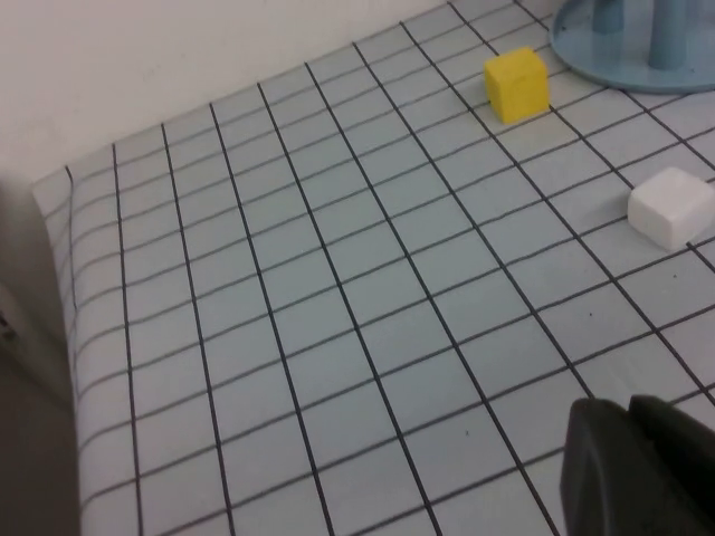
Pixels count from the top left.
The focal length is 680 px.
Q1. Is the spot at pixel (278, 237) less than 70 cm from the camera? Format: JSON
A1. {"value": true}

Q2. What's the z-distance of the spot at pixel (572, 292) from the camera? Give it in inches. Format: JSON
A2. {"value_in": 15.3}

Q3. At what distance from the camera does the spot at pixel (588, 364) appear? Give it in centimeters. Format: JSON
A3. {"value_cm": 35.9}

